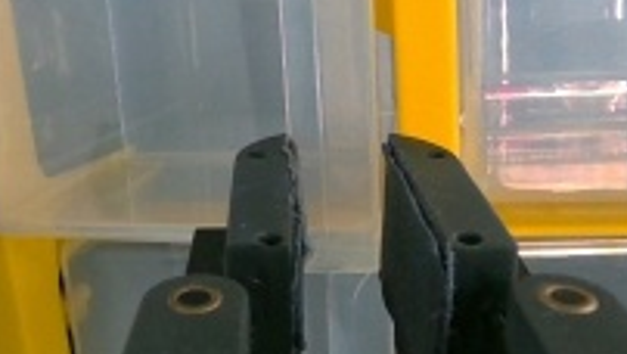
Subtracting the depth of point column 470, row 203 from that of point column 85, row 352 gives 8 centimeters.
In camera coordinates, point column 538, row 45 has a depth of 16 centimeters.
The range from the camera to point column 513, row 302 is 7 centimeters.
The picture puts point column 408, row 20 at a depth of 12 centimeters.
